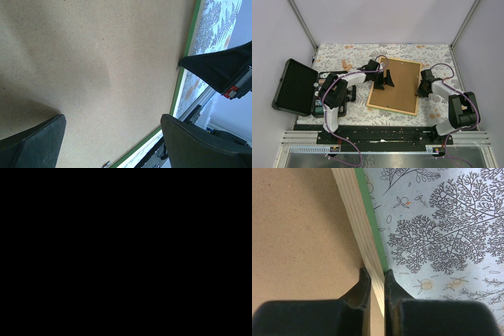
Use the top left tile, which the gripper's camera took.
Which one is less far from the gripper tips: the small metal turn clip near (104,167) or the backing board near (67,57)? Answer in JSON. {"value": "backing board"}
